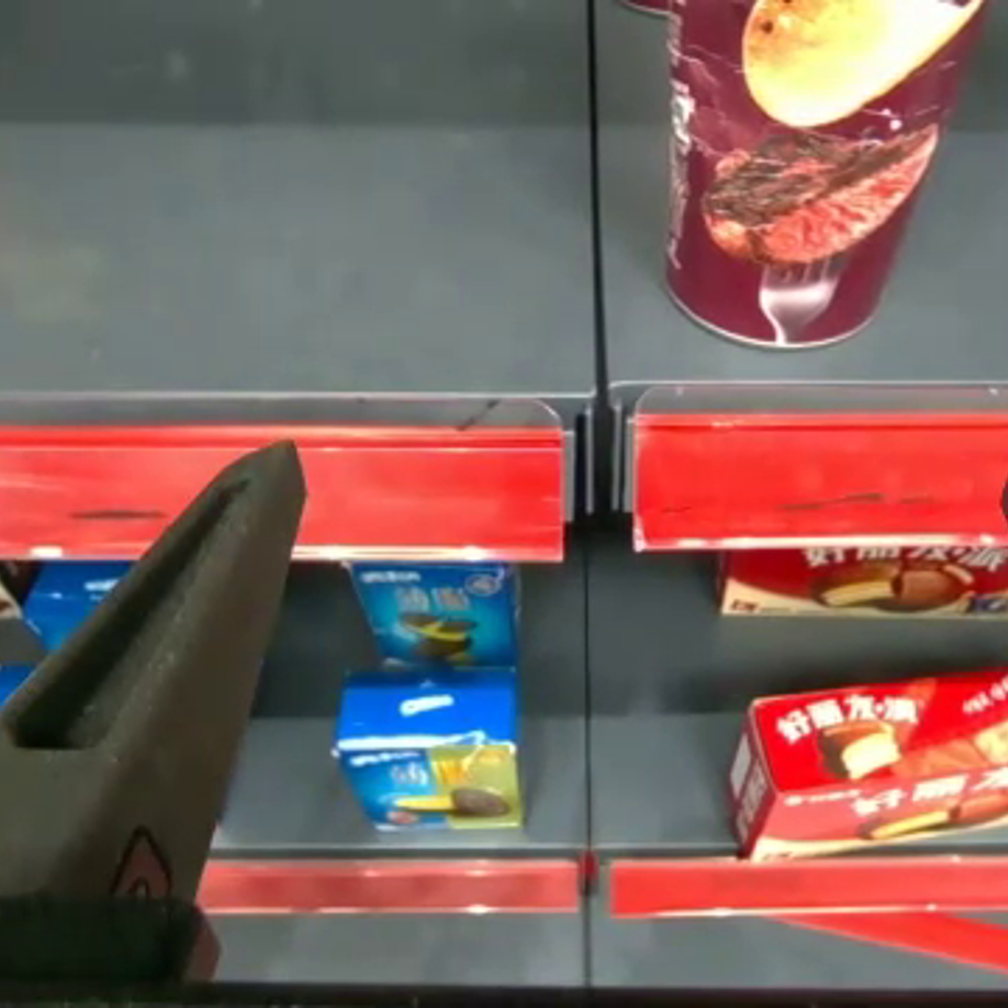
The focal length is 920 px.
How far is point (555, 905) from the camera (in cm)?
56.3
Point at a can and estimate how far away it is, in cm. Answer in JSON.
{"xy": [813, 79], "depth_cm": 19.8}
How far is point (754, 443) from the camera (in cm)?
24.5
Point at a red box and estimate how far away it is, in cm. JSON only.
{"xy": [925, 757], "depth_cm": 48.1}
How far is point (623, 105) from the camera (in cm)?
33.5
